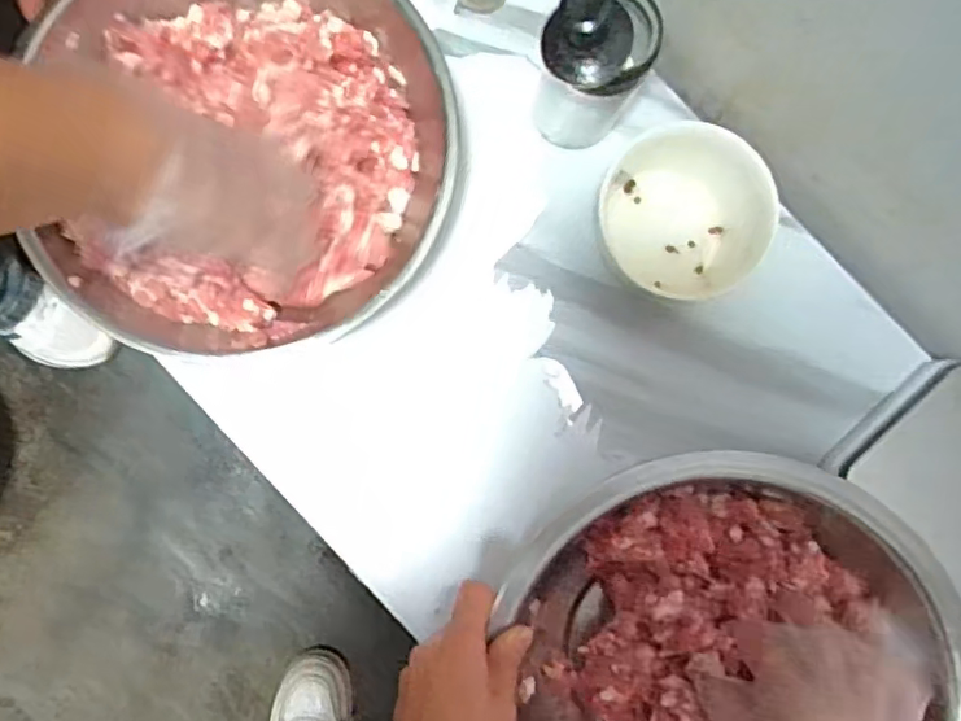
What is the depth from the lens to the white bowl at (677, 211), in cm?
50.0
